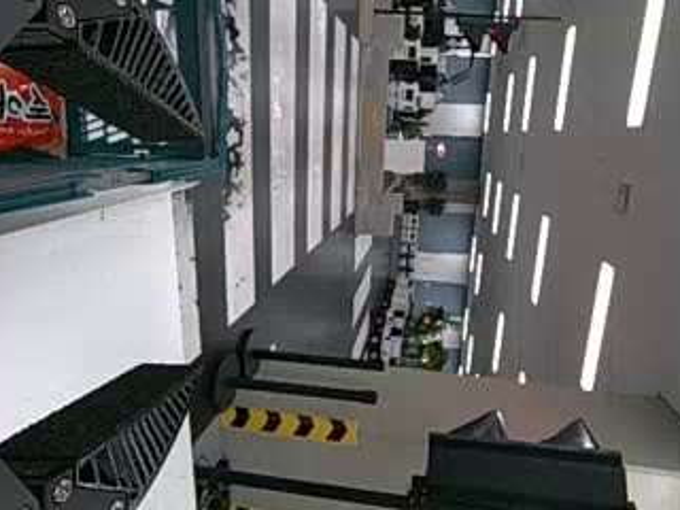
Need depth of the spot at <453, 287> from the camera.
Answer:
12667 mm.
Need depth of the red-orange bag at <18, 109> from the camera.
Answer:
362 mm.
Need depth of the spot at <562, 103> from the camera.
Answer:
5690 mm.
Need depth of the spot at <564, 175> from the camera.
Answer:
5457 mm.
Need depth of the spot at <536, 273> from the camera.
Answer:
6337 mm.
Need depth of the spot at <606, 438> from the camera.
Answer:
2474 mm.
